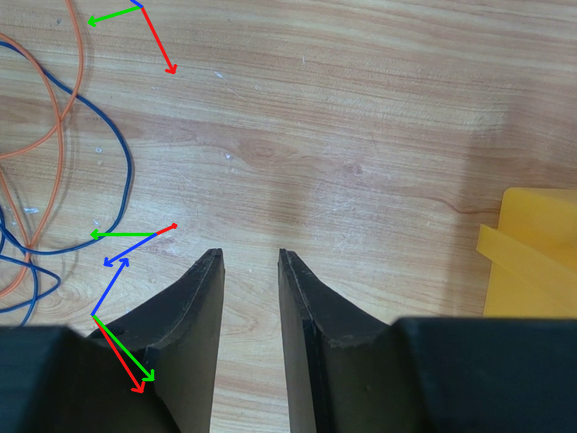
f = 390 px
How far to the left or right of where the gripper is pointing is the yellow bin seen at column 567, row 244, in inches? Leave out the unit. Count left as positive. -4.6
